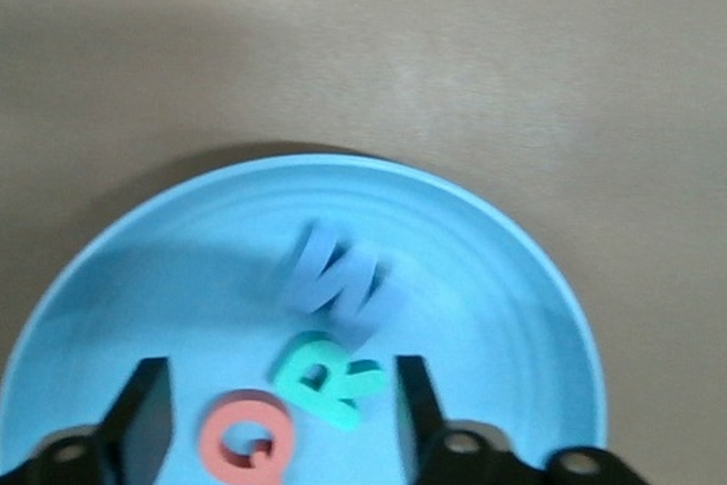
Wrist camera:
The sky-blue plate at pixel (91,321) sits 2.9 inches from the gripper's fingertips.
